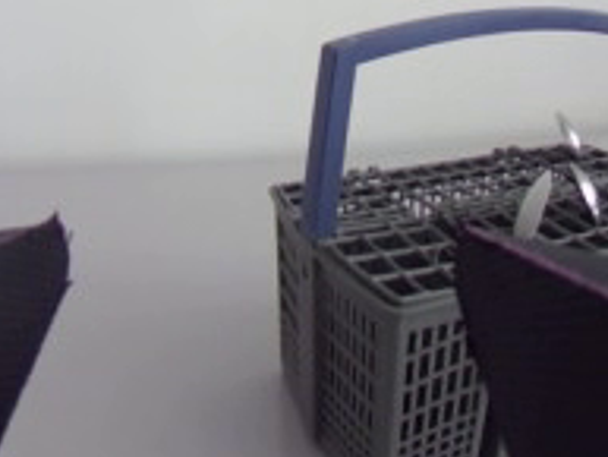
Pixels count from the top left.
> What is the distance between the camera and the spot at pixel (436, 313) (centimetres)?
27.2 cm
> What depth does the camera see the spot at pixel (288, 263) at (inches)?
14.7 in
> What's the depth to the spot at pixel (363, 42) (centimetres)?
29.3 cm
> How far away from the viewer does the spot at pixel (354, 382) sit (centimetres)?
31.2 cm
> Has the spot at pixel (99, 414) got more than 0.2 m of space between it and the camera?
yes
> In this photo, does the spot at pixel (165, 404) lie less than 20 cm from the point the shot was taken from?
no
